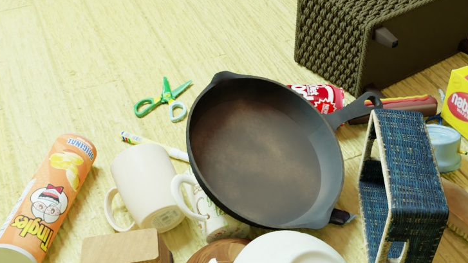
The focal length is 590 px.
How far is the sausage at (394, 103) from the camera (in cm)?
96.9
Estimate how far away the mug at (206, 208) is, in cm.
76.9
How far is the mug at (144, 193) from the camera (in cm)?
79.9
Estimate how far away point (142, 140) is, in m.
0.909
